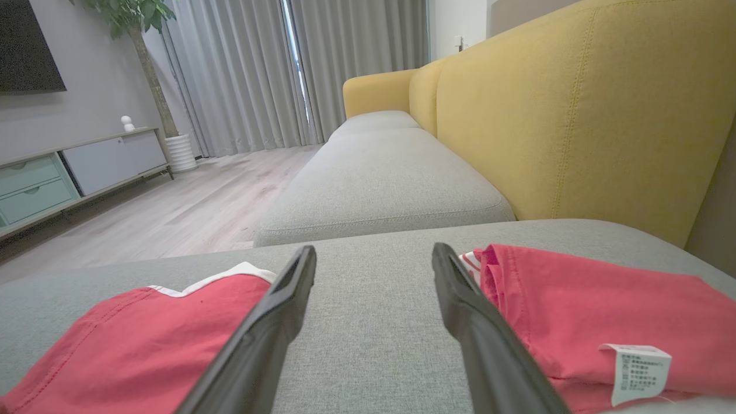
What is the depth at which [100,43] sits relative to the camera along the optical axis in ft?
8.182

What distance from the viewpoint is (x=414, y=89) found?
2190mm

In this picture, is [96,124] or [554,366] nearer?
[554,366]

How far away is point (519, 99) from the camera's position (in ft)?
1.958

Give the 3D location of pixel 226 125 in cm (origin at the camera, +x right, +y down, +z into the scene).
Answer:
(-175.6, -101.3, 365.8)

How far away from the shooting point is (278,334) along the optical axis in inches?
2.92

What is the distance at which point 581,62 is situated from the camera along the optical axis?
0.445 meters

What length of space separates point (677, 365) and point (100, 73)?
142.33 inches

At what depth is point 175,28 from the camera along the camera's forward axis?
3262 millimetres

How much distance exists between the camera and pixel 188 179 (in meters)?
2.741

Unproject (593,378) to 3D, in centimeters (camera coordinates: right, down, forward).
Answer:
(12.6, 9.6, 14.8)

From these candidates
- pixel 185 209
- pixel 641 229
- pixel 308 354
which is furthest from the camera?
pixel 185 209

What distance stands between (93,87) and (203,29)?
139.6 centimetres

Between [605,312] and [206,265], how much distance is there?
1.439ft

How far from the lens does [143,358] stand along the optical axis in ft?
0.614

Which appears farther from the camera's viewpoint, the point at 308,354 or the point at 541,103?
the point at 541,103

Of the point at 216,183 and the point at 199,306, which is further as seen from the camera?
the point at 216,183

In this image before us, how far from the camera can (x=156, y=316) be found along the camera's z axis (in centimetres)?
22.1

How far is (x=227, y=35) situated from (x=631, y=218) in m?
3.970

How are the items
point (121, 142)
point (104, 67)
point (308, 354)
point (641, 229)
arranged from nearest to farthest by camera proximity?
1. point (308, 354)
2. point (641, 229)
3. point (121, 142)
4. point (104, 67)

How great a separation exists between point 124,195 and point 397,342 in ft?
10.052

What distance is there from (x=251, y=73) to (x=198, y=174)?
4.529 ft

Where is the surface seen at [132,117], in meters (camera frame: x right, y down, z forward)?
(-2.247, -0.858, 2.758)
